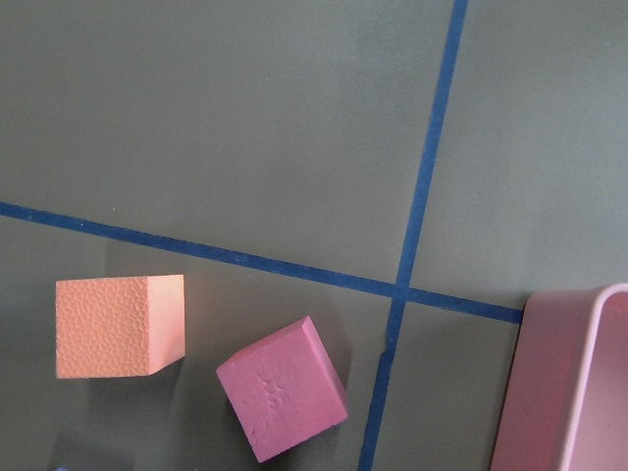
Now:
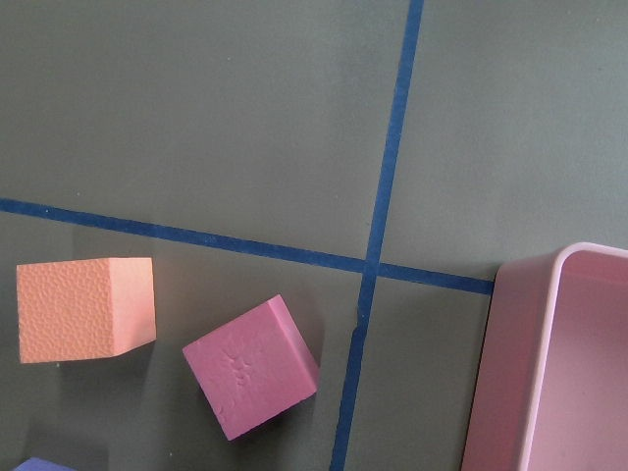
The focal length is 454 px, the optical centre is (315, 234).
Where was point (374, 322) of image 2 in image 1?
[402, 347]
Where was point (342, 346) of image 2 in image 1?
[370, 370]
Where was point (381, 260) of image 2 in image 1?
[411, 285]
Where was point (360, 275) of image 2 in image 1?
[390, 299]
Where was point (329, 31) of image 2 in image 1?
[366, 56]
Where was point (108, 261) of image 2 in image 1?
[146, 280]
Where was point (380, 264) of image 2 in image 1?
[410, 289]
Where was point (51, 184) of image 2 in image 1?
[86, 198]
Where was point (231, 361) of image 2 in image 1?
[264, 384]
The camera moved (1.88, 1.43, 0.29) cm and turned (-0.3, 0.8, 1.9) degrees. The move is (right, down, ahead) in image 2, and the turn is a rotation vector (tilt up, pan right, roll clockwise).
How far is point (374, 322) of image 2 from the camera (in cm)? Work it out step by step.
Same point in image 1: (402, 347)
Lens distortion: small
Without the rotation = (402, 347) rotated by (0.3, -0.8, -1.9) degrees = (399, 341)
Disparity in x = 399 - 374 = 25 px
Pixels from centre = 399 - 315 = 84 px
Depth = (focal length * move right - pixels from centre * move ahead) / disparity = (454 * 1.88 - 84 * 0.29) / 25 = (853.52 - 24.36) / 25 = 829.16 / 25 = 33.2 cm
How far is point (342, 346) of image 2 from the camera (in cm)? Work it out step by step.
Same point in image 1: (370, 370)
Lens distortion: small
Without the rotation = (370, 370) rotated by (0.3, -0.8, -1.9) degrees = (368, 365)
Disparity in x = 368 - 342 = 26 px
Pixels from centre = 368 - 315 = 53 px
Depth = (focal length * move right - pixels from centre * move ahead) / disparity = (454 * 1.88 - 53 * 0.29) / 26 = (853.52 - 15.37) / 26 = 838.15 / 26 = 32.2 cm
